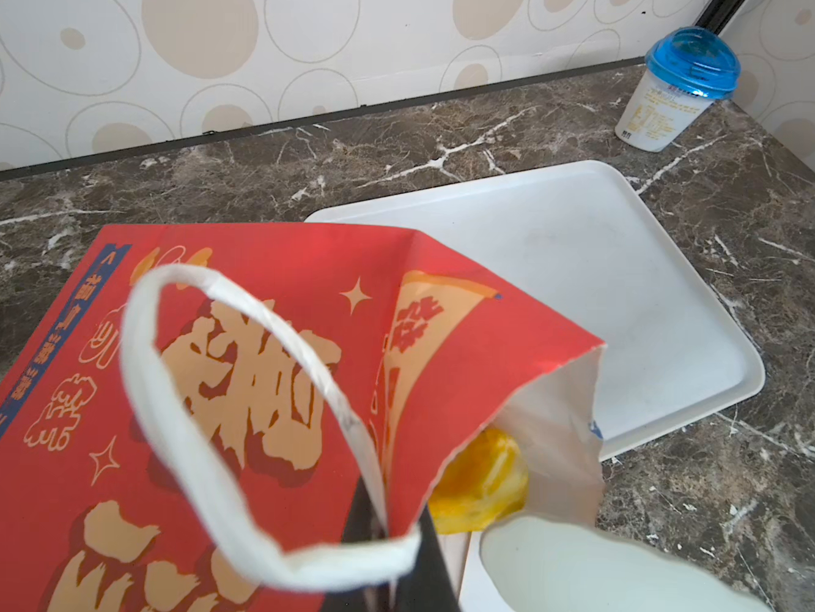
Along the horizontal axis of the image, is the red paper bag at (55, 533) left or right of the blue-lidded cup?
[A] left
[B] right
[A] left
quick depth q: does the white tray at (560, 227) need to go farther from the cam or closer to the cam to get to the red paper bag at (55, 533)?
[A] farther
[B] closer
[B] closer
Quick check: is the blue-lidded cup too wide for fingers that open to 2.4 inches?
[A] No
[B] Yes
[B] Yes
Should the blue-lidded cup go down or up in the frame in order to reach the white tray at (560, 227)?
[A] up
[B] down
[B] down
in this photo, which way does the blue-lidded cup have to slide to end up at the white tray at (560, 227): right or left?
[A] left
[B] right
[A] left
